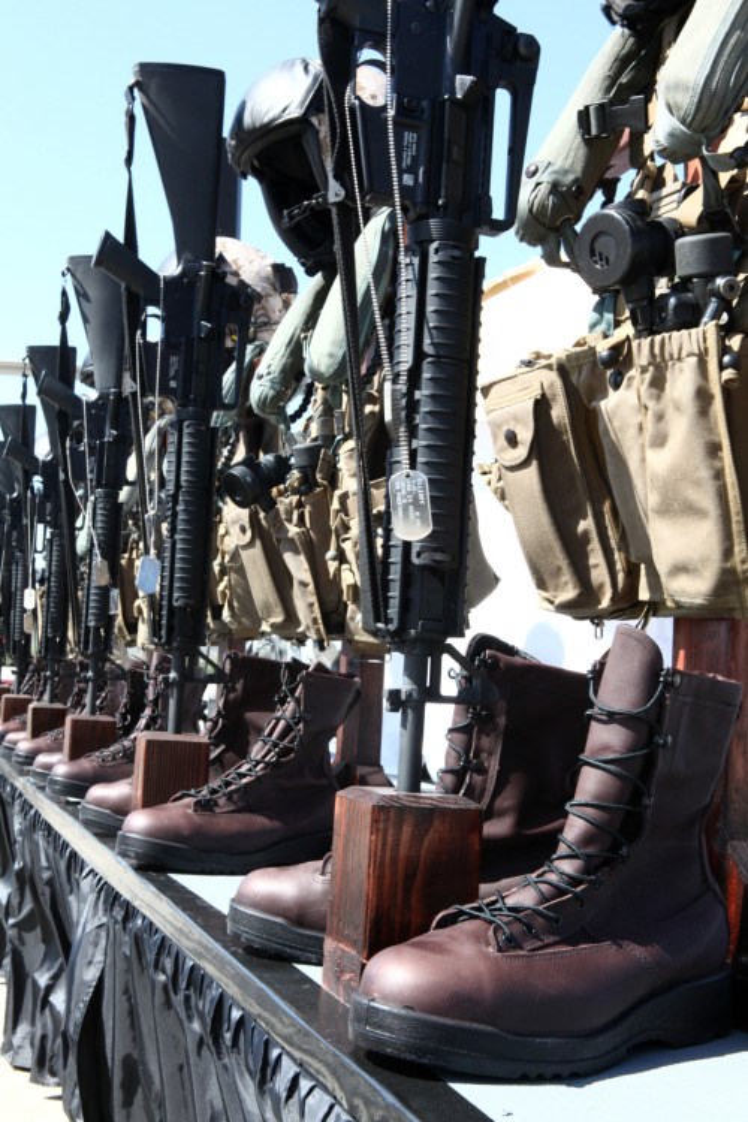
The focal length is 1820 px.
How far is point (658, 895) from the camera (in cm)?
117.1
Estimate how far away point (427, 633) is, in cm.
126.2
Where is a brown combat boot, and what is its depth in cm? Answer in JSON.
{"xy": [584, 908], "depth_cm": 114.0}
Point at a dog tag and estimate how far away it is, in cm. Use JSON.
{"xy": [410, 506], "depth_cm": 123.9}
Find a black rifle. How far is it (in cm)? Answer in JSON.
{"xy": [187, 337], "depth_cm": 229.3}
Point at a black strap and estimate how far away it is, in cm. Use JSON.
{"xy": [349, 302], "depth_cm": 132.4}
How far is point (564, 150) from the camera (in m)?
1.624
